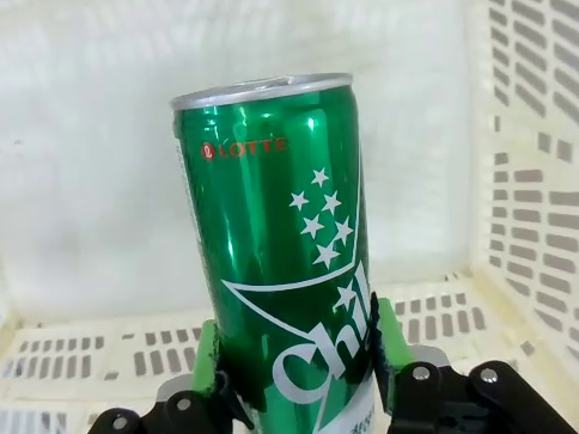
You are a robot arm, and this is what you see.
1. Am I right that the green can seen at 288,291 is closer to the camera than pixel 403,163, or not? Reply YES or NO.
YES
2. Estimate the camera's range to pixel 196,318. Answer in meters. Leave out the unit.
0.297
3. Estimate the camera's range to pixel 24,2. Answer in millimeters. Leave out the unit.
220
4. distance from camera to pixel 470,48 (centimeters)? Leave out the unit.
24.9
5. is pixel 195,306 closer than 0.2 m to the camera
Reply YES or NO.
NO
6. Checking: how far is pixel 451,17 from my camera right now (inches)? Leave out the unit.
9.6
